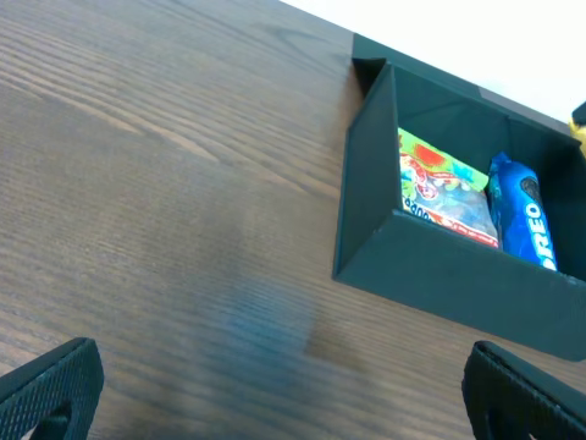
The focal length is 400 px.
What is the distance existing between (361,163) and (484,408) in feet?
0.789

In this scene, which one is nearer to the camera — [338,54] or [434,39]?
[338,54]

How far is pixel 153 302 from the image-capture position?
0.713 ft

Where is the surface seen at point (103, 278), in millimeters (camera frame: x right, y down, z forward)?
(-105, 32, 215)

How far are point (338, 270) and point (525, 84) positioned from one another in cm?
52.4

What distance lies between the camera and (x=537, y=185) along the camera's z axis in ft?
1.194

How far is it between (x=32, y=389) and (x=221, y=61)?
37.3 cm

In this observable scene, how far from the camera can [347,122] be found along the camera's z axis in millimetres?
403

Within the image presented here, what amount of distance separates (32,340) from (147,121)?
179 millimetres

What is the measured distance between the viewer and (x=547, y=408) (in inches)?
2.66

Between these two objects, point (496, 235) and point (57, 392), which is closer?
point (57, 392)

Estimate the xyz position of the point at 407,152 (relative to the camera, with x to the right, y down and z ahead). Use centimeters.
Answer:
(9.9, -5.9, 35.0)

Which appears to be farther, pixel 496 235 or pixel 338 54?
pixel 338 54

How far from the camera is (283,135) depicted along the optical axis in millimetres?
353

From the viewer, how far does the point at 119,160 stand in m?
0.269

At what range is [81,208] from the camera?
237 millimetres

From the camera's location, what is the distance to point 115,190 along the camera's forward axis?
0.253 m

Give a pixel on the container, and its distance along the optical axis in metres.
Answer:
[424, 274], 0.251 metres
